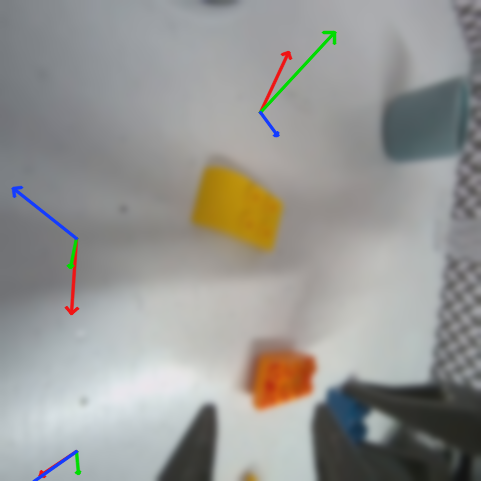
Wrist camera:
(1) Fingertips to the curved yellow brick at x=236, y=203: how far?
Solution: Looks like 0.104 metres.
